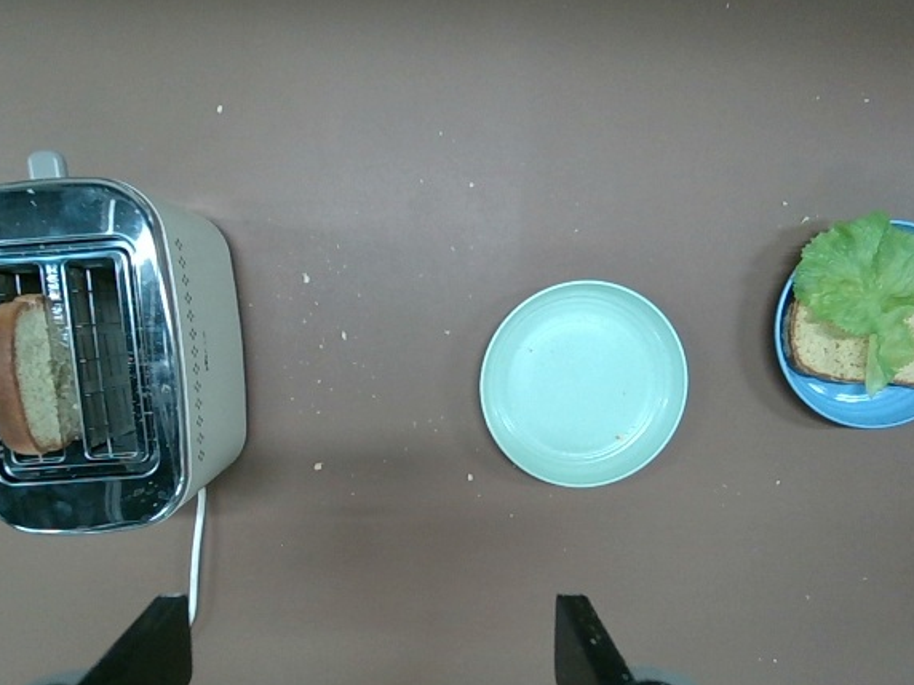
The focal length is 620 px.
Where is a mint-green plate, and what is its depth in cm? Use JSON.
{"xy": [585, 379], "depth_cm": 60.1}
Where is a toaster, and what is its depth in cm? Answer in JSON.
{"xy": [133, 270], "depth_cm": 41.5}
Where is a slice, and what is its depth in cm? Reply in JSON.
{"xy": [27, 358], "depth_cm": 39.1}
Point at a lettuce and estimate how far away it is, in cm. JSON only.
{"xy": [858, 270], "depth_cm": 56.0}
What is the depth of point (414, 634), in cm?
63.6
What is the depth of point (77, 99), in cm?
57.7
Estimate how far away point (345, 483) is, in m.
0.618
